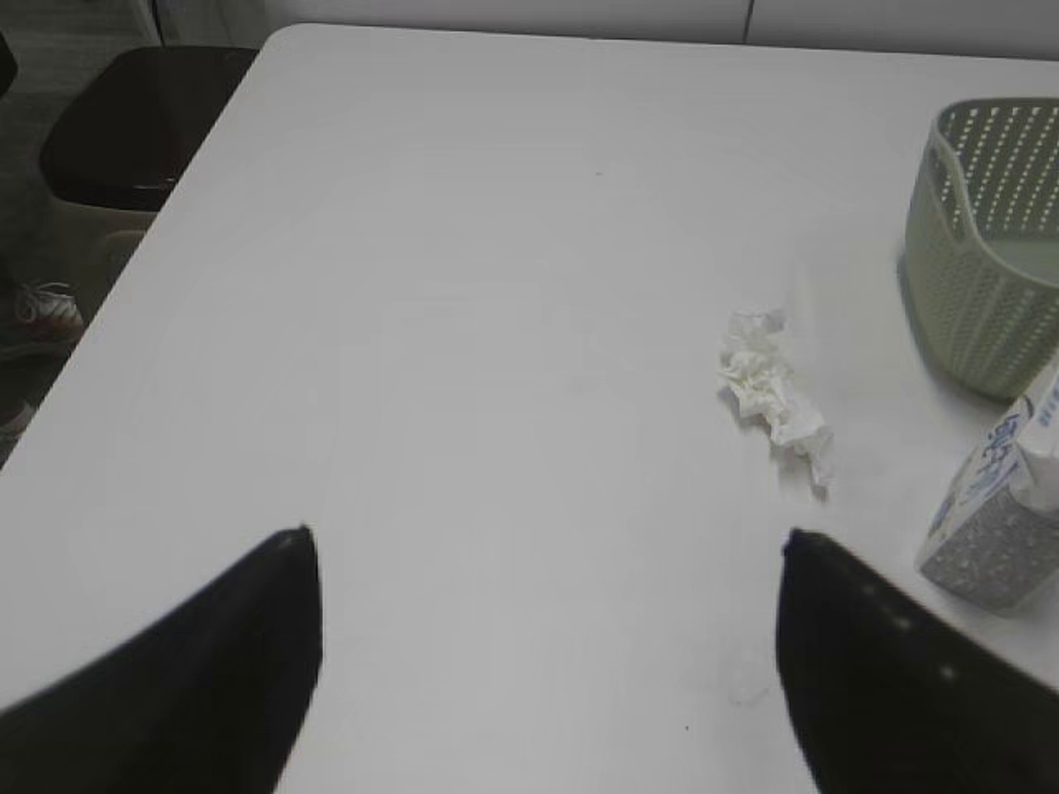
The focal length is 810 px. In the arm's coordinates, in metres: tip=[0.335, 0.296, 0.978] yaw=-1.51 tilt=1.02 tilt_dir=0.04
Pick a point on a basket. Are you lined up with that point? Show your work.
Basket: at (990, 313)
Going straight down, the gripper lands: below the picture
Gap right in the picture ≈ 0.213 m
Gap up in the picture ≈ 0.204 m
Picture right, in the arm's axes = (cos(yaw), sin(yaw)) = (cos(-1.51), sin(-1.51)) = (0.061, -0.998)
Picture up, in the arm's axes = (-sin(yaw), cos(yaw)) = (0.998, 0.061)
Move = gap right · picture right + gap up · picture up = 0.213 · (0.061, -0.998) + 0.204 · (0.998, 0.061) = (0.217, -0.200) m
Target = tip + move = (0.335, 0.296) + (0.217, -0.200) = (0.552, 0.096) m
Length of the move = √(0.217² + (-0.200)²) = 0.295 m
Lined up (within 0.02 m)? 0.295 ≥ 0.02, so no
